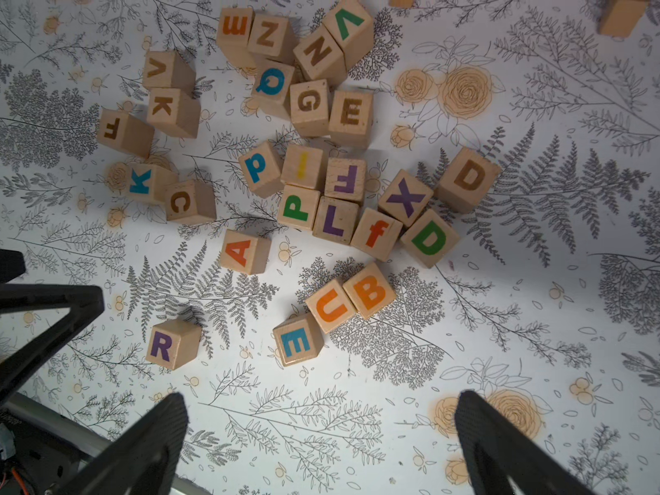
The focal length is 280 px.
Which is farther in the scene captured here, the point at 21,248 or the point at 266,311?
the point at 21,248

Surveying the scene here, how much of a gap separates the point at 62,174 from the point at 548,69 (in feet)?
1.522

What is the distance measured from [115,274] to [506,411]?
36.9 cm

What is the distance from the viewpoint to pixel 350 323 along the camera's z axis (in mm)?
237

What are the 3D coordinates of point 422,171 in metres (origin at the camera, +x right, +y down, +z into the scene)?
(0.075, -0.058, 0.232)

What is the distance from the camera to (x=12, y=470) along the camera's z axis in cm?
27.2

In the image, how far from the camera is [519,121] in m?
0.222

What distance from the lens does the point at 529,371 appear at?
21.5 centimetres

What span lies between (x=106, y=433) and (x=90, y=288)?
0.224 meters

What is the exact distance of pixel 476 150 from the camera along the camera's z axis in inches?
8.91

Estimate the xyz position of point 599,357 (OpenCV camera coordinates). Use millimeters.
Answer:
(194, 74, 209)

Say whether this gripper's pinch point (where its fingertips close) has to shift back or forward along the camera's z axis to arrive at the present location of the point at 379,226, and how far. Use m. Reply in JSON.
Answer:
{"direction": "forward", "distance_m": 0.111}

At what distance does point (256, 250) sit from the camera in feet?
0.732

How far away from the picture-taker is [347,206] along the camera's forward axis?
0.687ft

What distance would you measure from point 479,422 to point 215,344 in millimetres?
229

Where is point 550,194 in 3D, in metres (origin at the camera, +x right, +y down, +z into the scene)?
(0.165, -0.037, 0.217)

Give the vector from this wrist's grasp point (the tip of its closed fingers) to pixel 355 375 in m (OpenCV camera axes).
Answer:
(0.025, 0.050, 0.139)

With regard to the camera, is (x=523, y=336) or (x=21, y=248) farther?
(x=21, y=248)

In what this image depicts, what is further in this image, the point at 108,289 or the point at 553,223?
the point at 108,289

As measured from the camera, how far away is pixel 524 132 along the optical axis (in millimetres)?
221

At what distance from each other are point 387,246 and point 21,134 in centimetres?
41.9

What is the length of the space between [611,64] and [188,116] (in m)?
0.339

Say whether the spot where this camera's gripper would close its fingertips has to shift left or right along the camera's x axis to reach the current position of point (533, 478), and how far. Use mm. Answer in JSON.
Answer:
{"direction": "right", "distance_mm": 50}

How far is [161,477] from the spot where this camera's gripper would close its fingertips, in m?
0.051

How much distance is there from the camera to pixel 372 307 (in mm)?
205
